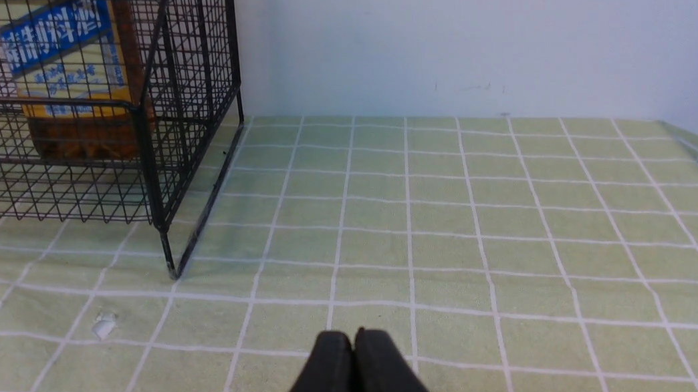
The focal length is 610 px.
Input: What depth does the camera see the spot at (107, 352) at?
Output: Looks like 327 mm.
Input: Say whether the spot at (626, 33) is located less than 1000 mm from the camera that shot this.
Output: Yes
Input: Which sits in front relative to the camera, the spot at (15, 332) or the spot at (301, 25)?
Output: The spot at (15, 332), it seems.
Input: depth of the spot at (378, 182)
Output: The camera is 489 mm from the spot at (378, 182).
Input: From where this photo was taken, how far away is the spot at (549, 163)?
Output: Looks like 522 mm.
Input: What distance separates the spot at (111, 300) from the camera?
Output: Roughly 363 mm.
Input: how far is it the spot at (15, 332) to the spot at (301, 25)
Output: Around 345 mm, point to point.
